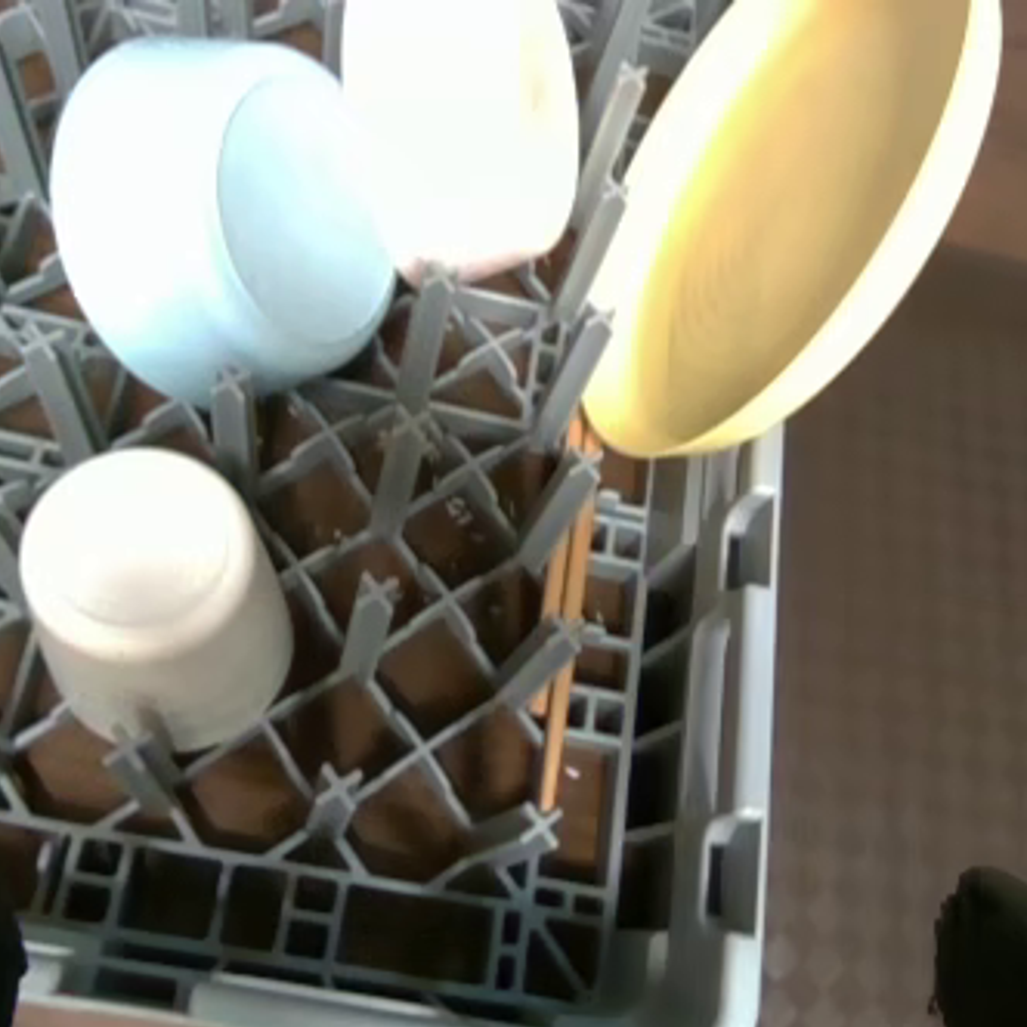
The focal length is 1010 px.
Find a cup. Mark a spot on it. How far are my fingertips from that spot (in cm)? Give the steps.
Where the fingertips would meet: at (468, 914), depth ≈ 9.5 cm
Cup: at (211, 205), depth ≈ 27.7 cm
Forward = object depth − fingertip depth = 27.7 − 9.5 = 18.2 cm
Right of the fingertips ≈ -7.3 cm
Down from the fingertips ≈ -13.1 cm
Straight-line distance = √(forward² + right² + down²) = √(18.2² + (-7.3)² + (-13.1)²) = 23.6 cm
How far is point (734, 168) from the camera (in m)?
0.37
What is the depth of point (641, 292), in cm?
38.9
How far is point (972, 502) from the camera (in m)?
0.43
